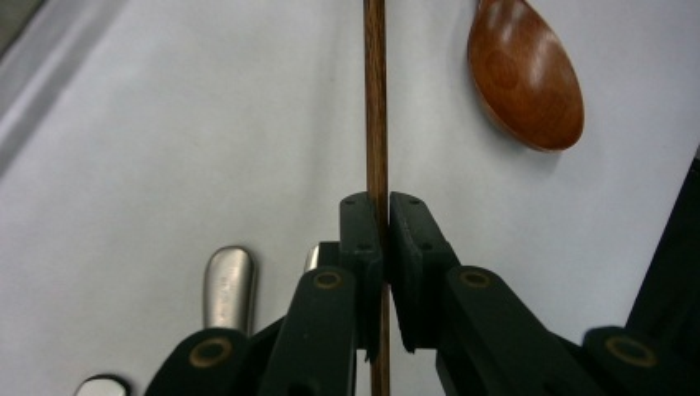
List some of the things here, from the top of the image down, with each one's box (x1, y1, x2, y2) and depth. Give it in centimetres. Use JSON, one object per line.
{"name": "brown wooden spoon", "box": [469, 0, 584, 152], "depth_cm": 14.8}
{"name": "silver metal utensil handle", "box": [205, 248, 256, 335], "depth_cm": 13.1}

